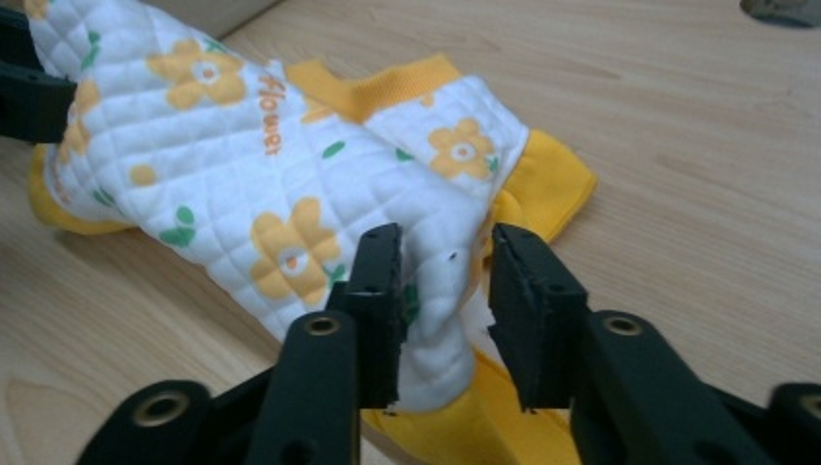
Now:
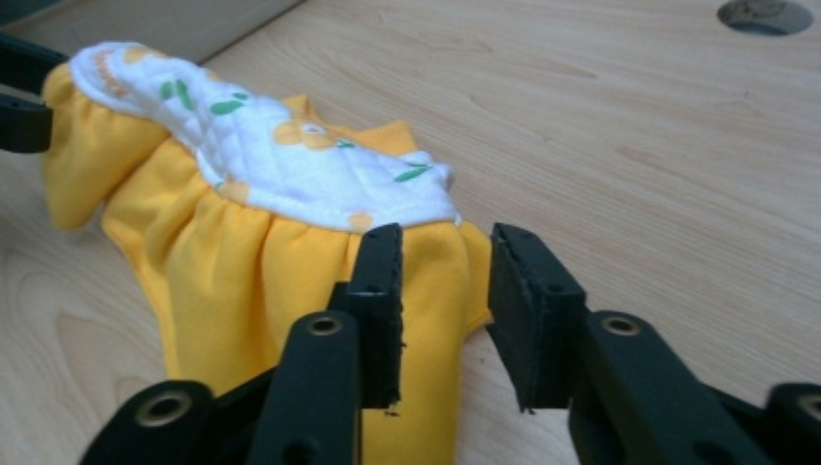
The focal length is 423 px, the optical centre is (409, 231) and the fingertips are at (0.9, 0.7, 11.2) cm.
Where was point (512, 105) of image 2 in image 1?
[530, 111]
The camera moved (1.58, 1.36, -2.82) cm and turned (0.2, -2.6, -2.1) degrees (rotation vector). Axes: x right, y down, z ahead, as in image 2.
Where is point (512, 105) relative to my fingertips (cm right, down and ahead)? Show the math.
In image 1: (530, 111)
Lens distortion: small
Without the rotation = (530, 111) rotated by (-0.2, 2.6, 2.1) degrees = (555, 116)
Parallax in x = 555 - 512 = 43 px
Pixels from centre = 555 - 409 = 146 px
Depth = (focal length × move right - pixels from centre × move ahead) / parallax = (423 × 1.58 - 146 × (-2.82)) / 43 = (668.34 - (-411.72)) / 43 = 1080.06 / 43 = 25.1 cm
Right of the camera = (x - centre x) × depth / focal length = (512 - 409) × 25.1 / 423 = 6.1 cm
Down from the camera = (y - centre y) × depth / focal length = (105 - 231) × 25.1 / 423 = -7.5 cm
From the fingertips = (right, down, depth) - fingertips = (6.1, -7.5, 25.1) - (0.9, 0.7, 11.2) = (5.2, -8.2, 13.9) cm
Between the fingers? no
